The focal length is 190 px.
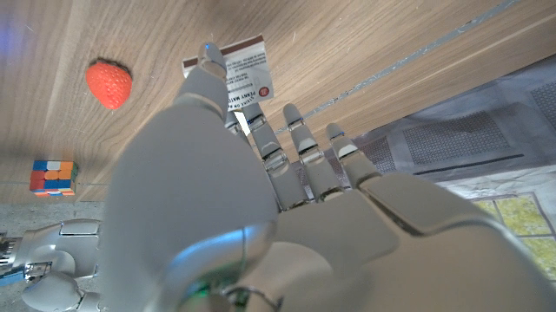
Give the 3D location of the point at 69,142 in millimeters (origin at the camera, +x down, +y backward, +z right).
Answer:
(-30, -344, -364)

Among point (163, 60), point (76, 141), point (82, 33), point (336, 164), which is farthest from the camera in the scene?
point (336, 164)

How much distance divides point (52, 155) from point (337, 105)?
1.861ft

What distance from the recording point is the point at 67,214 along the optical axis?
0.670m

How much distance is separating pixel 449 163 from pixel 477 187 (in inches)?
2.52

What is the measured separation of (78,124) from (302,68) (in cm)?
35.7

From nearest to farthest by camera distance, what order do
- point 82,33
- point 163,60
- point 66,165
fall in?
point 82,33 < point 163,60 < point 66,165

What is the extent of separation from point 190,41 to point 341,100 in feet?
0.958

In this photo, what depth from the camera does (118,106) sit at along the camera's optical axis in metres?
0.221

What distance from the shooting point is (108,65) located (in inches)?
8.23

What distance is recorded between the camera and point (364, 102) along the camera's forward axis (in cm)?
41.9

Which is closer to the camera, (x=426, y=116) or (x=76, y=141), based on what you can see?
(x=76, y=141)

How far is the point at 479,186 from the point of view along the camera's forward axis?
1.322 feet

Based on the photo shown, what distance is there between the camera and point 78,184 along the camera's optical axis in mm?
529

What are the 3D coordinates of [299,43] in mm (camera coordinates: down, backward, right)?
(-137, -246, 33)

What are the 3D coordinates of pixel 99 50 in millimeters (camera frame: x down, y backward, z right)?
(-107, -204, -184)

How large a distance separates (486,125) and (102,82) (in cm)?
70.0

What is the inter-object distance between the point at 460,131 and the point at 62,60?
0.709 m

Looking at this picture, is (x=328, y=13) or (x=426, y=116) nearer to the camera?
(x=328, y=13)

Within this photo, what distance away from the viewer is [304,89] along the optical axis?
33.7 centimetres

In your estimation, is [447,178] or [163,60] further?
[447,178]

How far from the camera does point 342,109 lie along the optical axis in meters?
0.429

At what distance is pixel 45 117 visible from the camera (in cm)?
27.7
